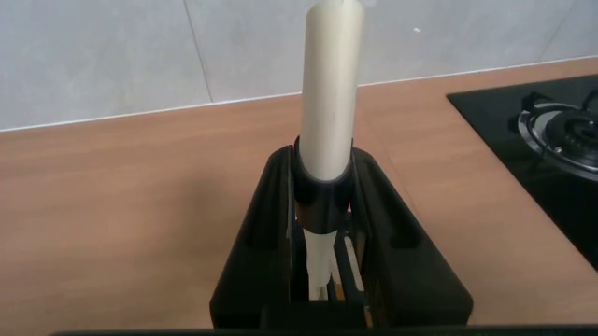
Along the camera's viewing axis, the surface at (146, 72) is 0.591 m out.
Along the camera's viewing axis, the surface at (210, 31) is 0.557 m out.
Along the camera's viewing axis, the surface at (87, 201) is 0.474 m out.
